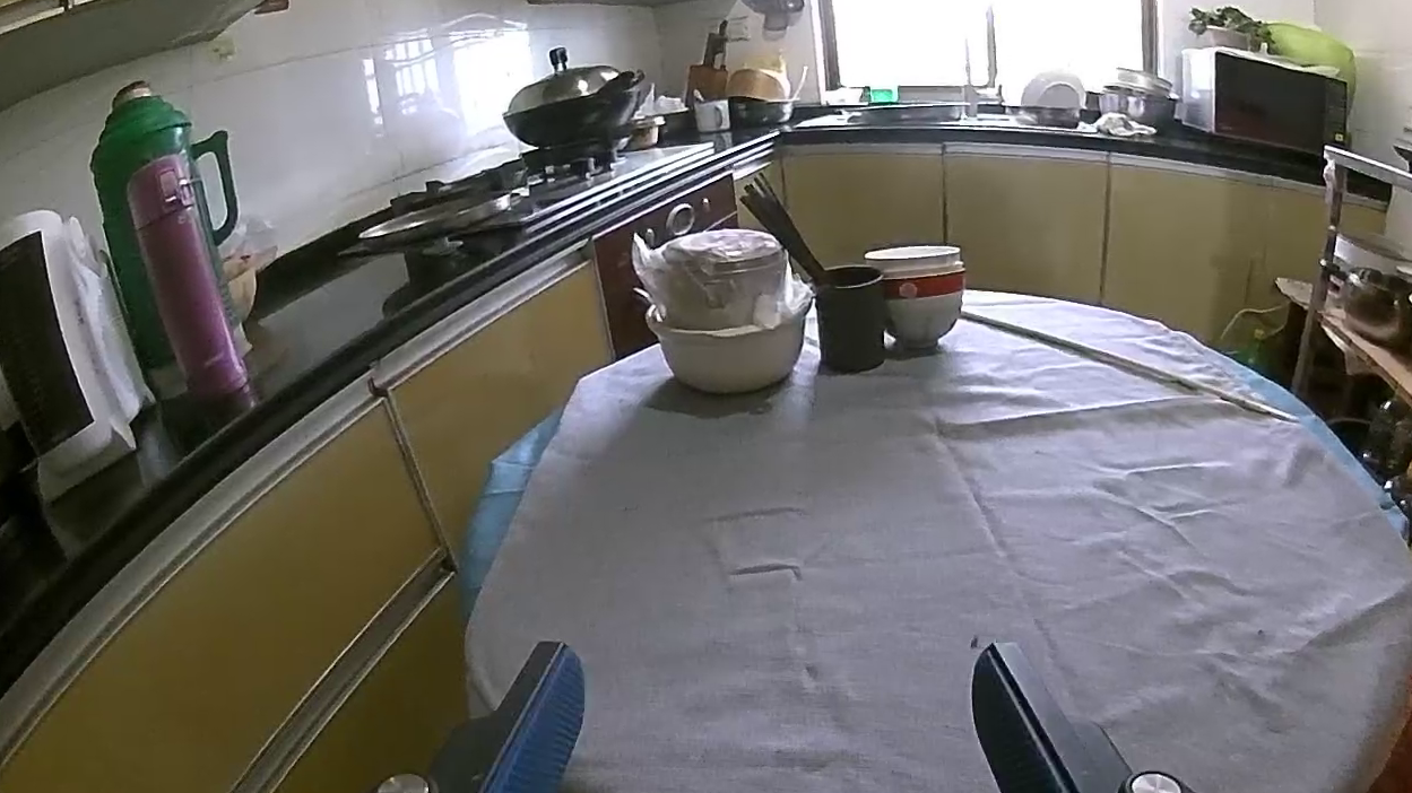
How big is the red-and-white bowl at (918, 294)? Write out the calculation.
Real span ≈ 11.5 cm
Edges: (909, 245), (941, 338)
Apparent span = sqrt((941 - 909)^2 + (338 - 245)^2) = 98 px
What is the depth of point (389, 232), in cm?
72.2
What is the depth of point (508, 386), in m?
0.80
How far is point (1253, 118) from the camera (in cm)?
137.5
